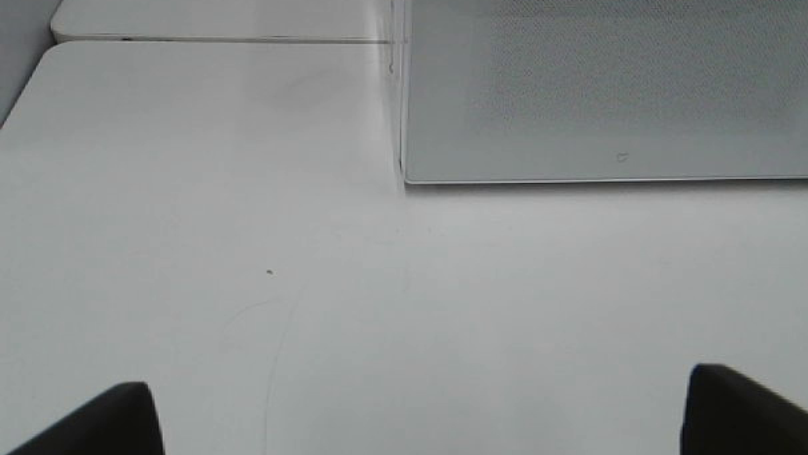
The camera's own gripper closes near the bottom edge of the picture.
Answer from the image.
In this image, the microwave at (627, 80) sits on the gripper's right.
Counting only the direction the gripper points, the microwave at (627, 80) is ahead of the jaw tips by 39.5 cm.
